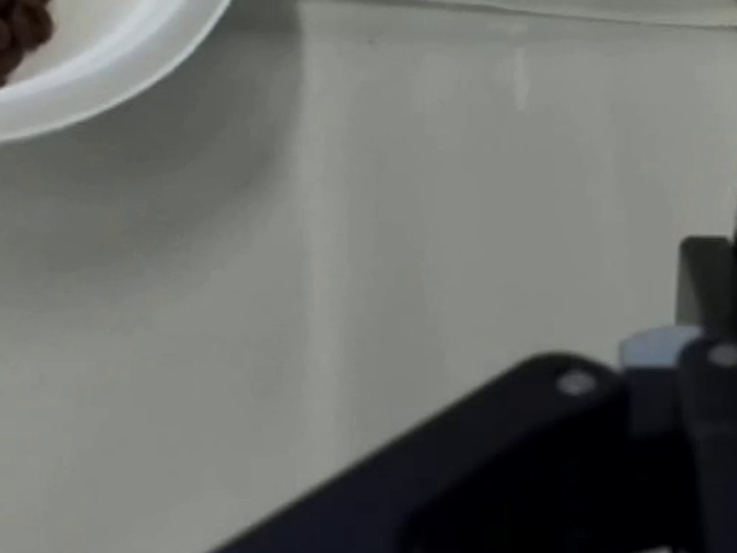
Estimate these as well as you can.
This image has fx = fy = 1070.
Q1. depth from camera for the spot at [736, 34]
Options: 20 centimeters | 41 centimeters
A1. 41 centimeters

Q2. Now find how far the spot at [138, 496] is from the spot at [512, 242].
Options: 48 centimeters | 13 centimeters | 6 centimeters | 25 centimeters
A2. 13 centimeters

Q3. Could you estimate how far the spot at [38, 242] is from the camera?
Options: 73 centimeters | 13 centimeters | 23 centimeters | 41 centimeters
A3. 23 centimeters

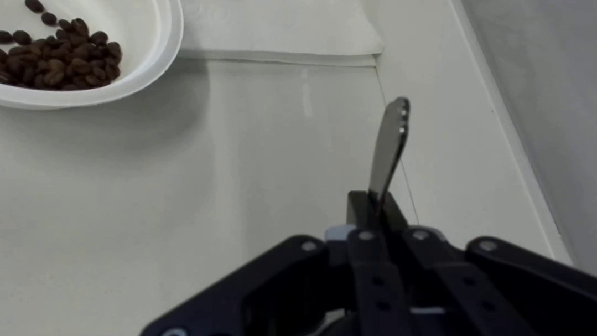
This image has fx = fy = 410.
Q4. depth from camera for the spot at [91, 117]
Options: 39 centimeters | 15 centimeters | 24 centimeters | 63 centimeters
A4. 24 centimeters

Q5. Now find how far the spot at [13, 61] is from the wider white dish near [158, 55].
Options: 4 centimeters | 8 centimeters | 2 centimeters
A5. 8 centimeters

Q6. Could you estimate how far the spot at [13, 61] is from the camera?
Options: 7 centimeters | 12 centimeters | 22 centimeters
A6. 22 centimeters

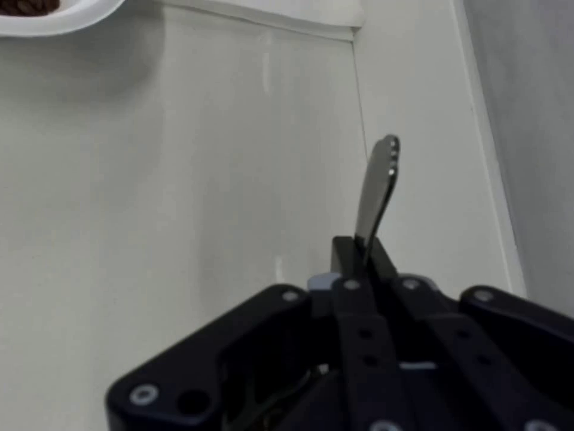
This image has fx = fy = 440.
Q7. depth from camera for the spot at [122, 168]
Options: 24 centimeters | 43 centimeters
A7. 24 centimeters

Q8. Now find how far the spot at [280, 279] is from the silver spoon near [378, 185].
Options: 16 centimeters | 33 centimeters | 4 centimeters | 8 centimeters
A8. 16 centimeters

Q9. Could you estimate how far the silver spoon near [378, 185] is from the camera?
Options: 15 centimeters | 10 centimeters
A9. 15 centimeters

